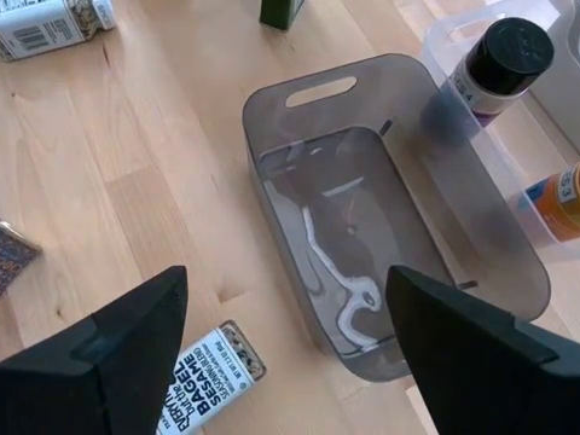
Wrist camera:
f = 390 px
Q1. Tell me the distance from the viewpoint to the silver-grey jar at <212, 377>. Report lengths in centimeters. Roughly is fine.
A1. Its depth is about 24 centimeters.

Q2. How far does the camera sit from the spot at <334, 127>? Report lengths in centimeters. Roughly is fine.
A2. Around 34 centimeters.

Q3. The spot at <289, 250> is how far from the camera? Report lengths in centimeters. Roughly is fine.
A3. Estimated at 27 centimeters.

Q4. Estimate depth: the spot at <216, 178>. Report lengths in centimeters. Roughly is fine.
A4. Around 32 centimeters.

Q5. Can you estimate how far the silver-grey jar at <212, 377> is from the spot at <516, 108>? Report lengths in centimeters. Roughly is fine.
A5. My estimate is 36 centimeters.

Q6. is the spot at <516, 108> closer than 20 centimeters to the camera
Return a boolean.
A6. False

